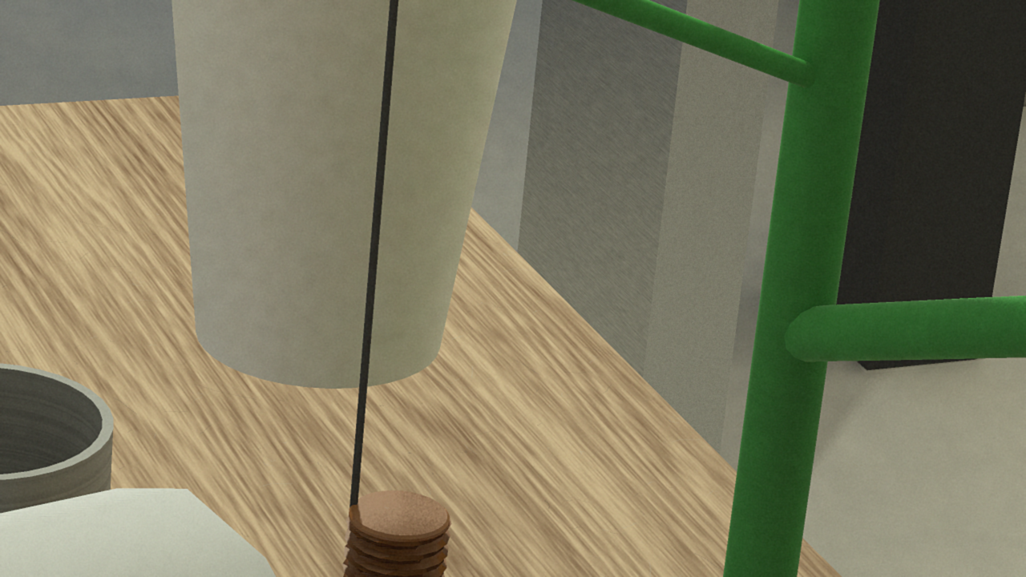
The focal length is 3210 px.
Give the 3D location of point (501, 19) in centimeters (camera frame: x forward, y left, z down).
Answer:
(74.5, 0.3, -6.2)

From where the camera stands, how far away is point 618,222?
2236mm

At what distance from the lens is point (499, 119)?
3264 millimetres

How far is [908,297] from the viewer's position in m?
2.76

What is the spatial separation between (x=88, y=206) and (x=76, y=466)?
43.8 centimetres

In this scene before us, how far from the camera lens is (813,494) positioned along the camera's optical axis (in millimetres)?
2545

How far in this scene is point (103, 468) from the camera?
33.69 inches

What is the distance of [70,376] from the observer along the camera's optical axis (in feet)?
3.69

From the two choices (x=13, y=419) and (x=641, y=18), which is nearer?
(x=641, y=18)

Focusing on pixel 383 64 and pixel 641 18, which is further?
pixel 383 64

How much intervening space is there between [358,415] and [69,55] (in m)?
2.77

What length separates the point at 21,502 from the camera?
83.4 centimetres

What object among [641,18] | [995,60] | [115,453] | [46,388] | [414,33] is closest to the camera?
[641,18]

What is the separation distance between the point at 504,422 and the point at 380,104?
40.3 centimetres

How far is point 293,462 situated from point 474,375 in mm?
101

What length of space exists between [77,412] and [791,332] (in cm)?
27.2

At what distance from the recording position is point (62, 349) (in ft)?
3.76

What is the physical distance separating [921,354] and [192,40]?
199 millimetres

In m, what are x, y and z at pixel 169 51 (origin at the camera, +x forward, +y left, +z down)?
(3.359, 0.360, -0.248)

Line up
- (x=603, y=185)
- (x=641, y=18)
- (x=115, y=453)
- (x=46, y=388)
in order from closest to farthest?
1. (x=641, y=18)
2. (x=46, y=388)
3. (x=115, y=453)
4. (x=603, y=185)

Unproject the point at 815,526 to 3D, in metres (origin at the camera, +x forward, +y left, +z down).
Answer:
(2.496, -0.236, 0.185)

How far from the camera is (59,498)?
0.84 meters
